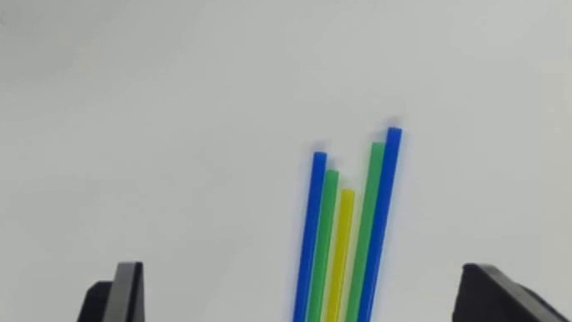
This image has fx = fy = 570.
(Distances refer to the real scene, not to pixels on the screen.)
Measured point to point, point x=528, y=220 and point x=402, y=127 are 9.4 cm apart.
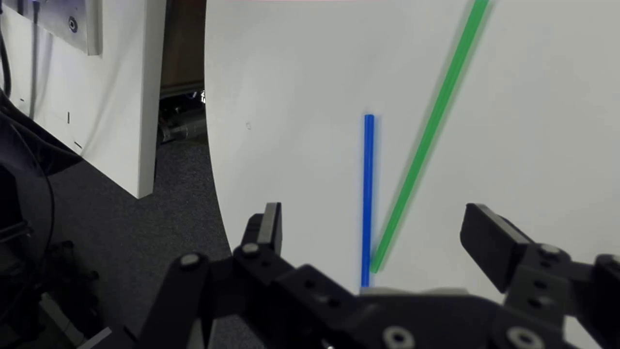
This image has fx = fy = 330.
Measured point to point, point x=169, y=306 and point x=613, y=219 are 28.1 cm apart.
